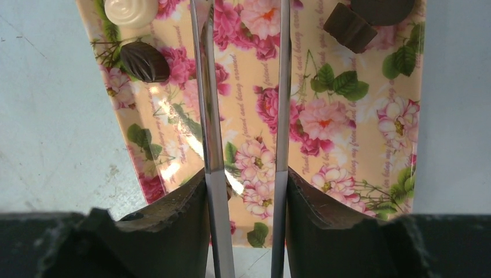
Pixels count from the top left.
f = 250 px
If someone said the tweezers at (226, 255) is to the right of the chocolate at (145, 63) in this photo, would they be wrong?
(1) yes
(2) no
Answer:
2
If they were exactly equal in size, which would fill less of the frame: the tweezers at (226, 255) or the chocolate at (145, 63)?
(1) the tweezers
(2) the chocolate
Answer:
2
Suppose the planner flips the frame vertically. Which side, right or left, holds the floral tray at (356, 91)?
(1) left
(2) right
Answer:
2
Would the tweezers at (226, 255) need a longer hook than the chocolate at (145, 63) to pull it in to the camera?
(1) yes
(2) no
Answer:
2
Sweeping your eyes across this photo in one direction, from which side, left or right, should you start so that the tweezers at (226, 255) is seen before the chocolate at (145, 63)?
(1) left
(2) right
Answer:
2
